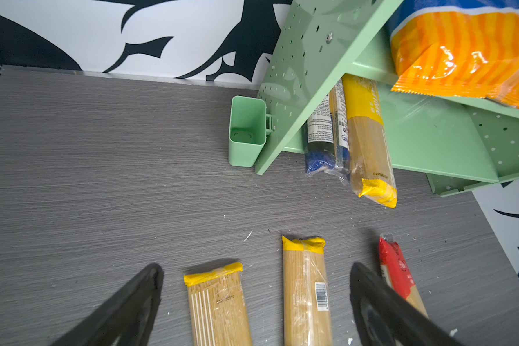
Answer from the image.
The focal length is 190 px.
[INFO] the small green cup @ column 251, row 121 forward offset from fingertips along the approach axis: 340 millimetres
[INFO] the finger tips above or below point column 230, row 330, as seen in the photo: above
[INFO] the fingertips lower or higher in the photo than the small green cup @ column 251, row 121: lower
